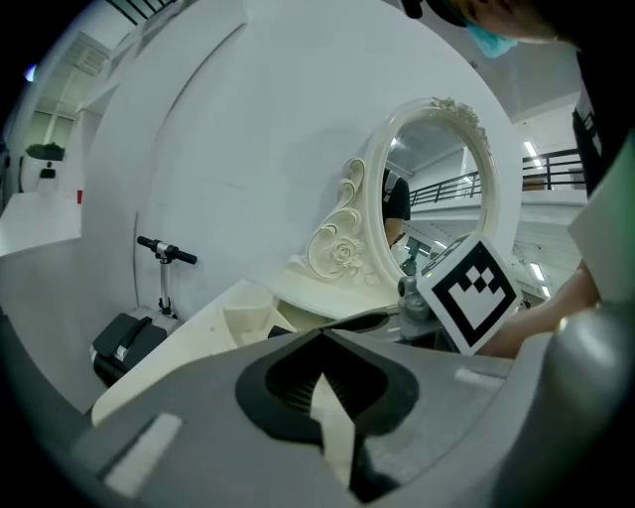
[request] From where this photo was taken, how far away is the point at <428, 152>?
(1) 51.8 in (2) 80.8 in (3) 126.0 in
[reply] (3) 126.0 in
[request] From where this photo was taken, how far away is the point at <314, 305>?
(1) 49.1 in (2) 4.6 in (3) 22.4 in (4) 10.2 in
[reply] (4) 10.2 in
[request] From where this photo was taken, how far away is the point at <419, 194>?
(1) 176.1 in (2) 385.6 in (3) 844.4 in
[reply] (1) 176.1 in
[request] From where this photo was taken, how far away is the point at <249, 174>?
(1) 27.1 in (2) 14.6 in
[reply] (2) 14.6 in
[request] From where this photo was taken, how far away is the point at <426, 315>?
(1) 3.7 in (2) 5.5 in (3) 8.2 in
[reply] (1) 3.7 in
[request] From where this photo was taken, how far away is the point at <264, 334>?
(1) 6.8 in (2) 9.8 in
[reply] (2) 9.8 in
